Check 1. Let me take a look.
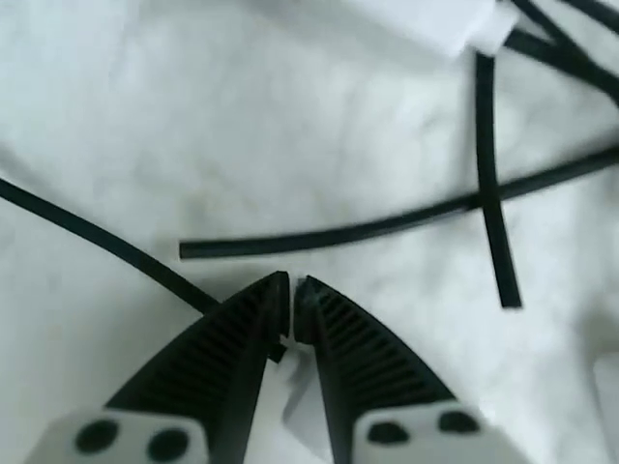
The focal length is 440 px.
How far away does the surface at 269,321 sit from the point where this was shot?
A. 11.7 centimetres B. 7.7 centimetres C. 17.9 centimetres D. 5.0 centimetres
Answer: A
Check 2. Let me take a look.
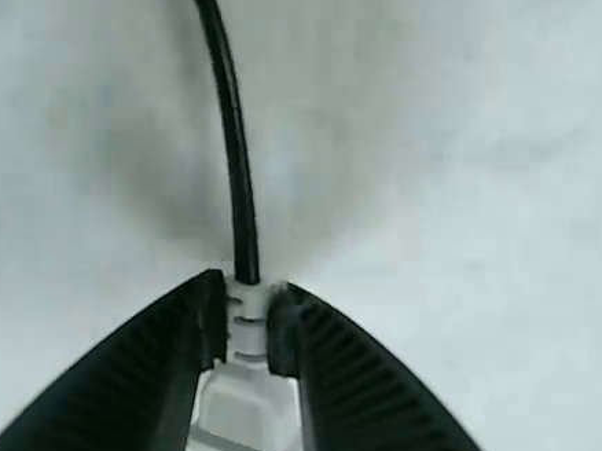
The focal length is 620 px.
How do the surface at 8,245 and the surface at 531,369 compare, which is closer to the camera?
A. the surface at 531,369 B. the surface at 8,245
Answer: B
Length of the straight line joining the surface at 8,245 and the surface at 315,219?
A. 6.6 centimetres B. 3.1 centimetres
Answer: A
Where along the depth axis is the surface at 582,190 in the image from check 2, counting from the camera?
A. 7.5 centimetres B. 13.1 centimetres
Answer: B
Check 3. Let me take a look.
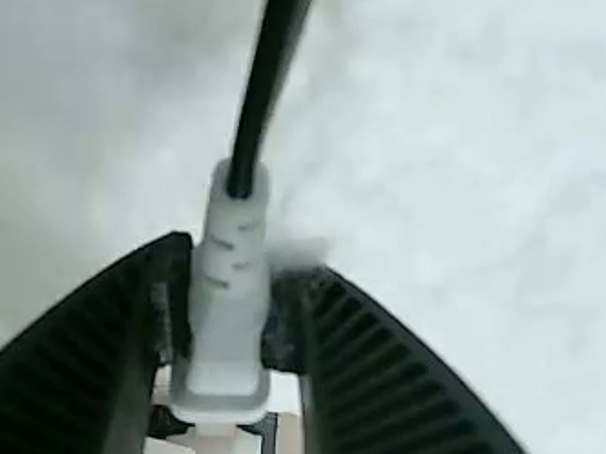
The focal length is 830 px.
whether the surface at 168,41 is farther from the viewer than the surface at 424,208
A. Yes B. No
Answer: B
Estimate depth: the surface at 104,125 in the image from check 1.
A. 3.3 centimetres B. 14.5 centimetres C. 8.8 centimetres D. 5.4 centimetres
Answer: B
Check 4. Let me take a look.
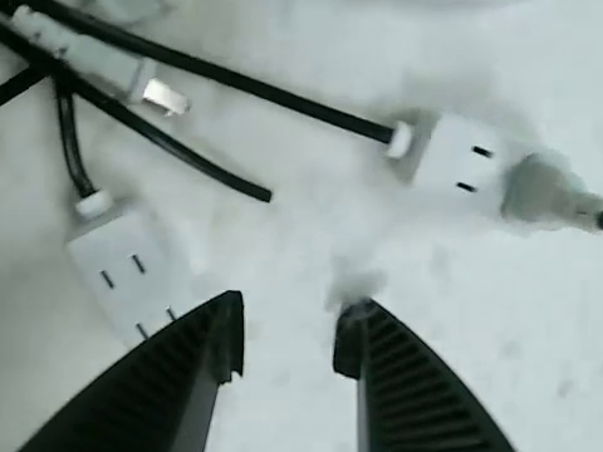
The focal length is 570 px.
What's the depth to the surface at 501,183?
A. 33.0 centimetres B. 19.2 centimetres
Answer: B
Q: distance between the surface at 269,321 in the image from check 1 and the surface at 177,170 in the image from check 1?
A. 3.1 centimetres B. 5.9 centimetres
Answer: B
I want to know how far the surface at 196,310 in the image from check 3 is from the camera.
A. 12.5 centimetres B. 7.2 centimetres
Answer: A
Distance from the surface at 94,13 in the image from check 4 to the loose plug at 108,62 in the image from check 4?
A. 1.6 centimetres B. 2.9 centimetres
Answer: B
